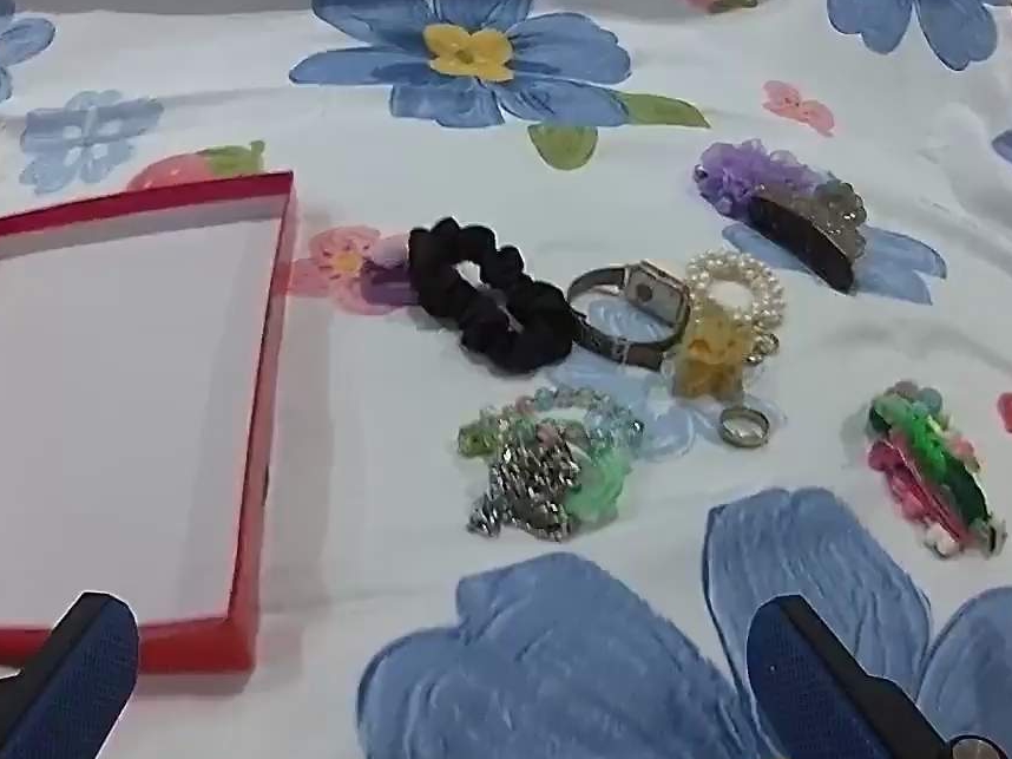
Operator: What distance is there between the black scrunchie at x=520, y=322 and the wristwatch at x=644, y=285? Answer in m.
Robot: About 0.072 metres.
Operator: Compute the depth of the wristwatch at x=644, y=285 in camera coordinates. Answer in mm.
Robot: About 349 millimetres.
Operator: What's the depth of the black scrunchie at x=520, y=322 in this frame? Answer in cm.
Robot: About 32.8 centimetres.
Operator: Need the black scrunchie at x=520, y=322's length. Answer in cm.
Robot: About 8.8 centimetres.
